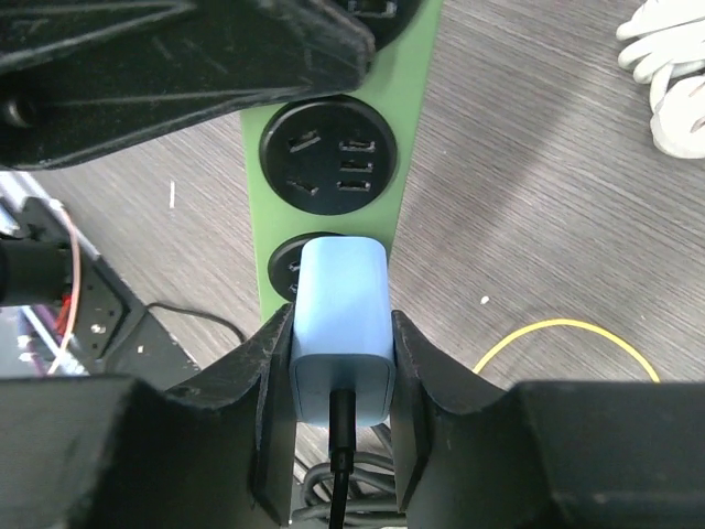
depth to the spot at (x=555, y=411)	3 cm
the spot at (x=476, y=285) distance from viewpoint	27 cm
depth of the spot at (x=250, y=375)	8 cm
